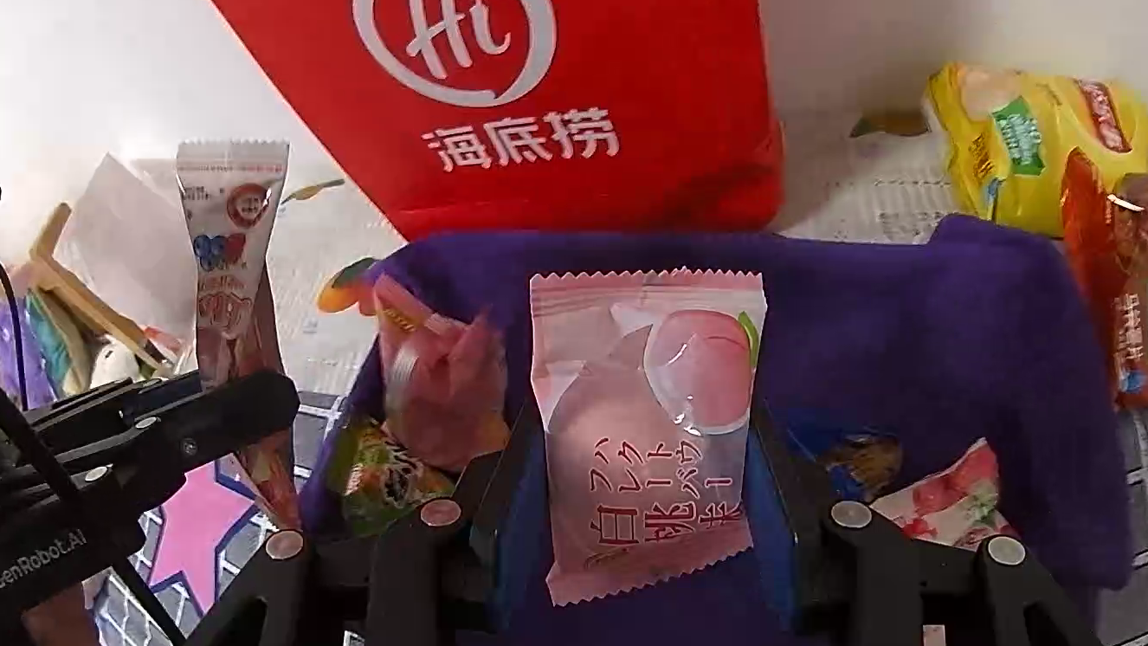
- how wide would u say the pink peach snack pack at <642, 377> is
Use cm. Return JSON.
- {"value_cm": 4.0}
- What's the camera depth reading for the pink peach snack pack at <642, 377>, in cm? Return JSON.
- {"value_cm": 10.4}
